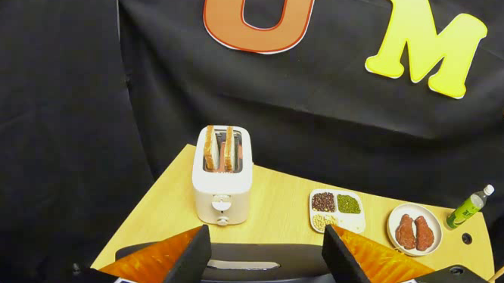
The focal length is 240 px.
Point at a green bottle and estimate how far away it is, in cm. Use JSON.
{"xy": [474, 203], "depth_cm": 45.3}
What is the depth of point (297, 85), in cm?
61.9
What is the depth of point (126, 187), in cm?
75.7
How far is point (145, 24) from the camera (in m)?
0.539
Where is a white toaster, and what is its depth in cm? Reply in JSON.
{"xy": [222, 184], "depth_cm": 40.9}
